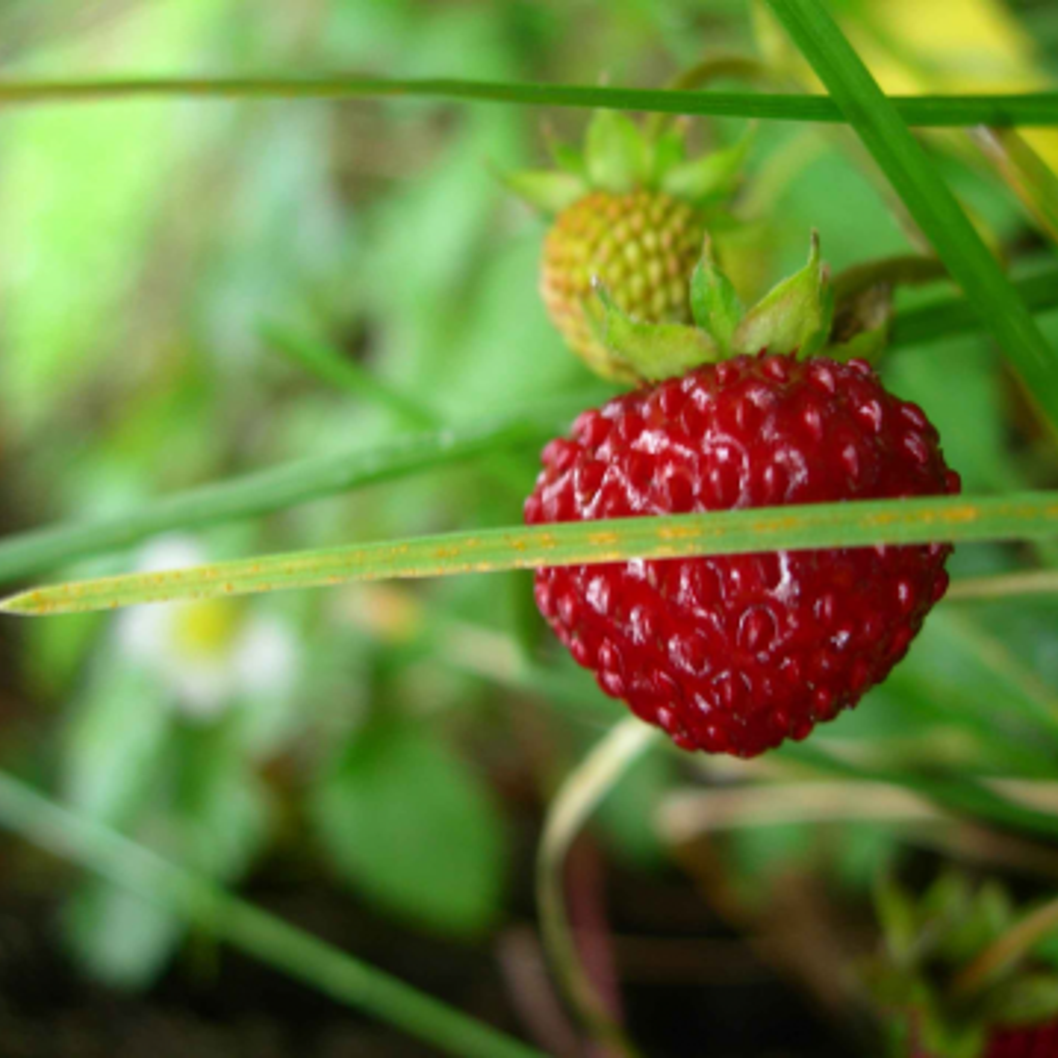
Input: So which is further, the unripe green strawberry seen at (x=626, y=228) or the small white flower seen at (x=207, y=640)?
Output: Probably the small white flower.
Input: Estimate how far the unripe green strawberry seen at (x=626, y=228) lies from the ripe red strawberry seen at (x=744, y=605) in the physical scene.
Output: Close to 1.4cm.
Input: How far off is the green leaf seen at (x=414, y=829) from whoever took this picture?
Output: Roughly 10.0cm.
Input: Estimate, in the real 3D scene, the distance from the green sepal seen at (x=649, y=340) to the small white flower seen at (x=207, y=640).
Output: Around 7.8cm.
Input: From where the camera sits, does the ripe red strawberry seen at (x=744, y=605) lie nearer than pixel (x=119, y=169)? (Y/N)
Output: Y
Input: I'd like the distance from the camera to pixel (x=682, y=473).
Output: 3.9cm or so.
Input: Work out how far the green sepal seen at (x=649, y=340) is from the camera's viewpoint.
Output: Somewhere near 4.1cm.
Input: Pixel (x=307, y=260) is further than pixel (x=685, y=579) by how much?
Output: Around 7.7cm, I think.
